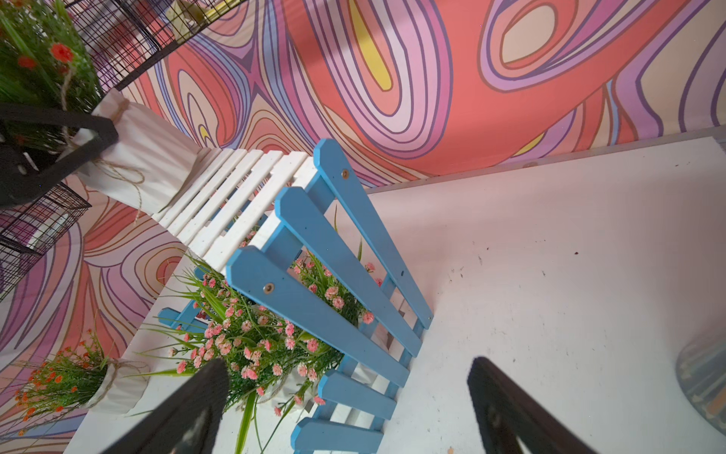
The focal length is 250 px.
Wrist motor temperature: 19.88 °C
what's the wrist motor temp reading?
The wrist motor temperature is 19.88 °C.
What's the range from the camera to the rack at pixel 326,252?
17.2 centimeters
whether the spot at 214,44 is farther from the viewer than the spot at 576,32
Yes
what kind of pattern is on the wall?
Colorful swirling curves
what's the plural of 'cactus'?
The plural is 'cacti', though 'cactuses' is also accepted.
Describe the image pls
A tilted view past dark gripper fingers shows a blue and white slatted wooden piece on a white surface, with flowering plants, black wire racks and a brightly patterned wall around it.
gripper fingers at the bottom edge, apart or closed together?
They are apart, with a wide gap between them.
